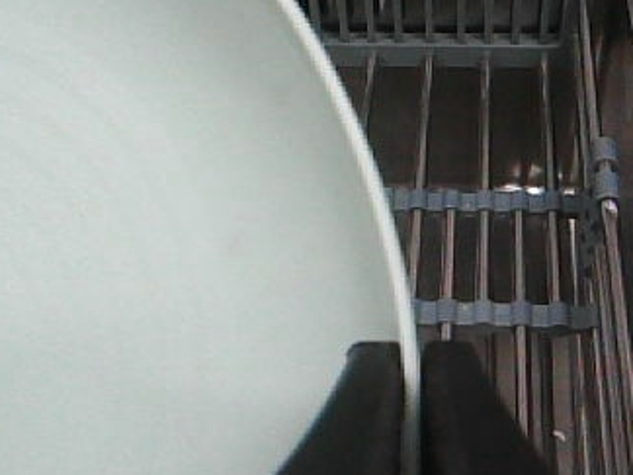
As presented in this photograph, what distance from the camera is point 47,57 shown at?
0.545 feet

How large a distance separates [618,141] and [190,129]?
1.105 ft

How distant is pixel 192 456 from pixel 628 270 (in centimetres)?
28.2

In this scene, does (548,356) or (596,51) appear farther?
(596,51)

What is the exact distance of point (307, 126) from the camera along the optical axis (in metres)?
0.147

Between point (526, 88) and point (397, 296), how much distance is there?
439 millimetres

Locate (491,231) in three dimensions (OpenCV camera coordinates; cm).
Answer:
(8.5, -0.3, 46.9)

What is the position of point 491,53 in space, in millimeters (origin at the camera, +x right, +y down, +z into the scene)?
(101, -106, 551)

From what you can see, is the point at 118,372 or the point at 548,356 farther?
the point at 548,356

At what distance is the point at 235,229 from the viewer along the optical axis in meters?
0.155

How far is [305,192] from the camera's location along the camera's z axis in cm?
15.0

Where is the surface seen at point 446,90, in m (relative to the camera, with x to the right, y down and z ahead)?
(0.073, -0.083, 0.542)

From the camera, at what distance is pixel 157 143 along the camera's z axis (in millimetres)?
160

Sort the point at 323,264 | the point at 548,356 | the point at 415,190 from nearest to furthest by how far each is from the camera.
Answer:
the point at 323,264 → the point at 548,356 → the point at 415,190

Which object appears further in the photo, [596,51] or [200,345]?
[596,51]

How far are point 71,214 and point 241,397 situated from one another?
0.043m

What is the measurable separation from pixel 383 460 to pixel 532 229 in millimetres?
388

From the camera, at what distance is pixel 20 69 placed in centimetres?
16.8

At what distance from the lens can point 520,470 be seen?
0.087 m

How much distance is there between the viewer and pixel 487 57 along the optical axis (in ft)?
1.806

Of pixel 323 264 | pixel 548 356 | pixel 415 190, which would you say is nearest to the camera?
pixel 323 264

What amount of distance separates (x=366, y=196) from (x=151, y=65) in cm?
5.3

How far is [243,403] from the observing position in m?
0.154
